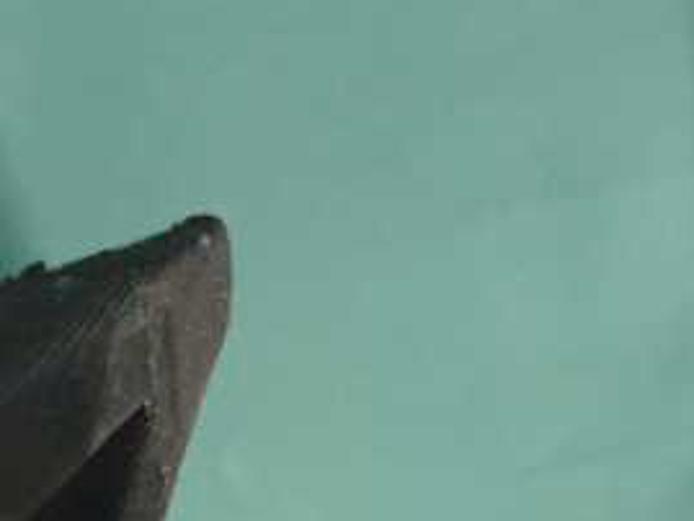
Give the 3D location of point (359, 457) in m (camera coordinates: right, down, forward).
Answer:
(0.004, 0.055, 0.460)

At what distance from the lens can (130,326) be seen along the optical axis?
13.5 centimetres

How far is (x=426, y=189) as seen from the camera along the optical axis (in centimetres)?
42.7

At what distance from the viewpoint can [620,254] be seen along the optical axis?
44.1 cm

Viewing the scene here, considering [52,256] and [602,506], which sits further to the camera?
[602,506]

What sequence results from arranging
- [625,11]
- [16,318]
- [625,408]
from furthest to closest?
[625,408]
[625,11]
[16,318]

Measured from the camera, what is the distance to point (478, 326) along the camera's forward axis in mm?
446

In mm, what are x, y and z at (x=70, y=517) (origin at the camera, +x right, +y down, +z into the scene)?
(-23, 21, 140)

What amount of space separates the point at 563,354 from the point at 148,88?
0.444ft

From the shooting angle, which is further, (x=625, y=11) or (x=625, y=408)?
(x=625, y=408)

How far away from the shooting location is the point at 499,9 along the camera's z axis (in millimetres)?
407

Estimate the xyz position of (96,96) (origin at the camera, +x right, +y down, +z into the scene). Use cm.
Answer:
(-6.1, -4.0, 40.7)

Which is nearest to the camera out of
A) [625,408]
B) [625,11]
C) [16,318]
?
[16,318]

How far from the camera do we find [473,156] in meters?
0.424

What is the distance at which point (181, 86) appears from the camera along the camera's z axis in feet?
1.340

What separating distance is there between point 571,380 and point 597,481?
3.5cm

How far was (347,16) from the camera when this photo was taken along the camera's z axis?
40.5 cm

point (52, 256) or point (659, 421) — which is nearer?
point (52, 256)

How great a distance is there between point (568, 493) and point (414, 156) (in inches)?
4.57

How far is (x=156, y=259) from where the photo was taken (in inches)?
5.78

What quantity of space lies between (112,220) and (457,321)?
3.76 inches

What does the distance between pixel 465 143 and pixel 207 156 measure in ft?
0.215

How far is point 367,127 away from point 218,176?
4.0 cm
